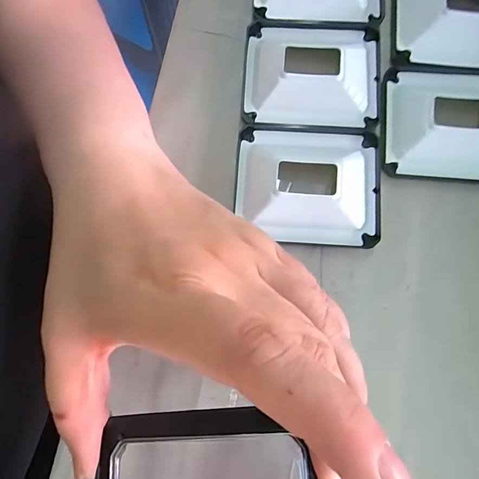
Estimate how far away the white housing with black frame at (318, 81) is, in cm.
22.2
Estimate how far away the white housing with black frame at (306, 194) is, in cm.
20.8
